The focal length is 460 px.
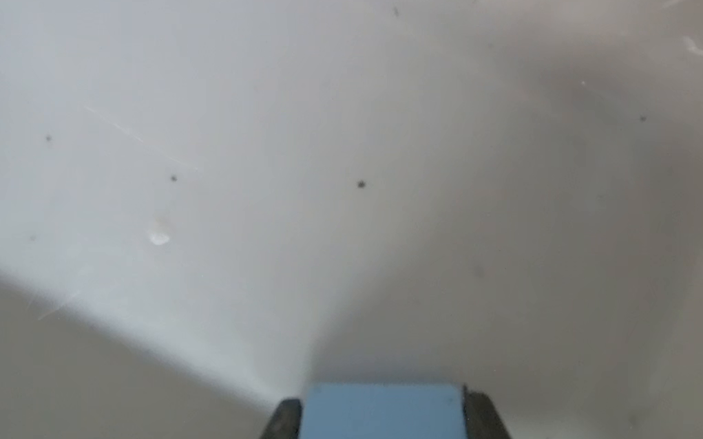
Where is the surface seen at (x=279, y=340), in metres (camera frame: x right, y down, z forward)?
(-0.015, 0.024, 0.105)

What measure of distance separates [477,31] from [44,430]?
122 mm

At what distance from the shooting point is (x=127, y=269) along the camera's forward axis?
4.09 inches

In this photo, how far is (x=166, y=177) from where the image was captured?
9.9 centimetres

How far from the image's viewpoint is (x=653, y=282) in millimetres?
97

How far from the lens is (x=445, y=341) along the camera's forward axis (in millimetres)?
103

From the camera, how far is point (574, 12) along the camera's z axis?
0.083 metres

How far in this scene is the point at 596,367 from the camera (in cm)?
10.2

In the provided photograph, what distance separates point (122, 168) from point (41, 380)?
4.8 cm

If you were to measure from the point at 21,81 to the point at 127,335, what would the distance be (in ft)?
0.176

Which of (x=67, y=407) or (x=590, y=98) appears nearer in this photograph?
(x=590, y=98)

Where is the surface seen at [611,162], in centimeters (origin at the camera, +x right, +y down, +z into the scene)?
(5.4, -1.1, 9.1)

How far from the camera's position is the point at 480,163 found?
0.093 meters

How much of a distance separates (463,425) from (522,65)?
0.210 ft

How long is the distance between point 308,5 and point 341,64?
0.012m

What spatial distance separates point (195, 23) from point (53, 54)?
0.030 metres

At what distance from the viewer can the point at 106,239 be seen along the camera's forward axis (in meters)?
0.103

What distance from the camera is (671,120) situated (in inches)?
3.46

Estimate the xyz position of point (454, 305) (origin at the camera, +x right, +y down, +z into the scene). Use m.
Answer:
(0.023, 0.017, 0.101)

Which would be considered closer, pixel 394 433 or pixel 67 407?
pixel 394 433
